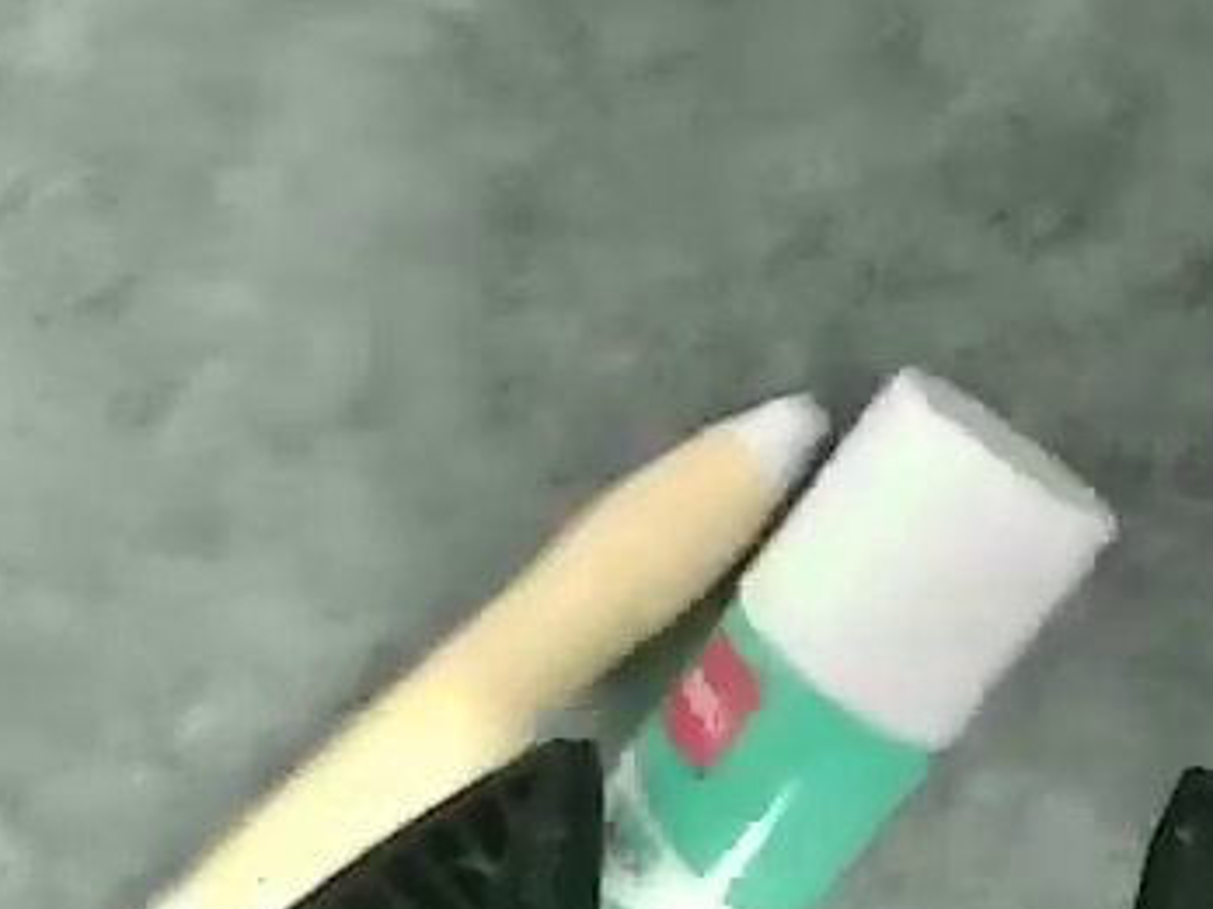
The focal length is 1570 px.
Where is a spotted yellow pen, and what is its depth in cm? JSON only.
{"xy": [465, 701], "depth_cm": 14.0}
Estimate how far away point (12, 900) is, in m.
0.157
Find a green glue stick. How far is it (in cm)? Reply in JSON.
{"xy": [792, 701], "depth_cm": 12.3}
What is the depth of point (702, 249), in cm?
13.1
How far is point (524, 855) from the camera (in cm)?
11.6
